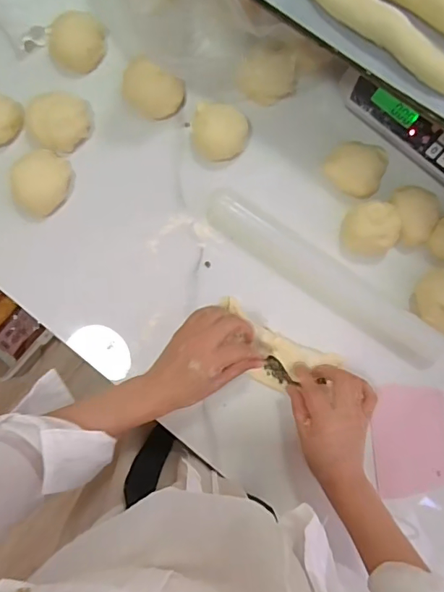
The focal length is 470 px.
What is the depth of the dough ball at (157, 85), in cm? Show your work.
Edges: (123, 74), (180, 109)
Real size ≈ 7.8 cm
Apparent size = √((180 − 123)² + (109 − 74)²) = 67 px
Depth = focal length × real size / apparent size = 470 × 7.8 / 67 = 54.7 cm
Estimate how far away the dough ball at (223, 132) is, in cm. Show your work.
Edges: (220, 103), (220, 162)
Real size ≈ 7.0 cm
Apparent size = 162 − 103 = 59 px
Depth = focal length × real size / apparent size = 470 × 7.0 / 59 = 55.8 cm
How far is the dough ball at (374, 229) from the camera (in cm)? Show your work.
Edges: (340, 229), (401, 229)
Real size ≈ 7.0 cm
Apparent size = 401 − 340 = 61 px
Depth = focal length × real size / apparent size = 470 × 7.0 / 61 = 53.9 cm
